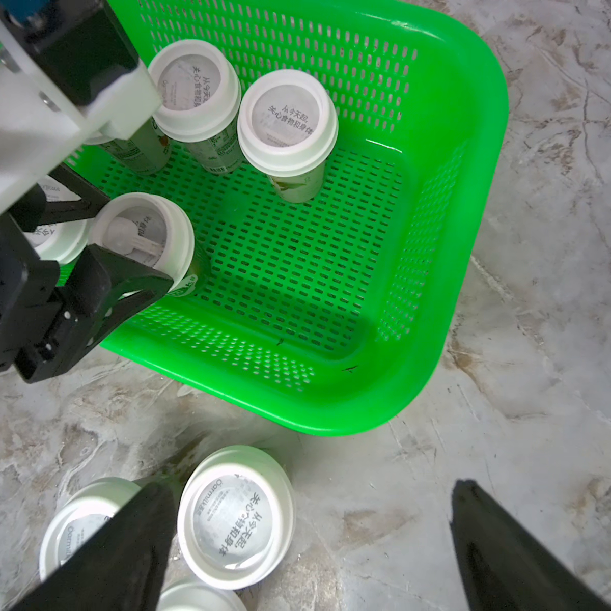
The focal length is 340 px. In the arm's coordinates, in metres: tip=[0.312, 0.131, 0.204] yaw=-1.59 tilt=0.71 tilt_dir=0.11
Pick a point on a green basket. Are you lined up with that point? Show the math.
Green basket: pixel (311, 329)
Spot straight below the gripper: (339, 430)
Error right in the image ~ -0.022 m
Error up in the image ~ 0.076 m
Image right, in the arm's axes = (cos(yaw), sin(yaw)) = (cos(-1.59), sin(-1.59)) = (-0.019, -1.000)
Image up, in the arm's axes = (-sin(yaw), cos(yaw)) = (1.000, -0.019)
Move = error right * image right + error up * image up = -0.022 * (-0.019, -1.000) + 0.076 * (1.000, -0.019) = (0.076, 0.021) m
New position = tip + move = (0.312, 0.131) + (0.076, 0.021) = (0.388, 0.152) m
Distance to move = sqrt(0.076**2 + 0.021**2) = 0.079 m
Lined up (within 0.02 m)? 0.079 >= 0.02, so no
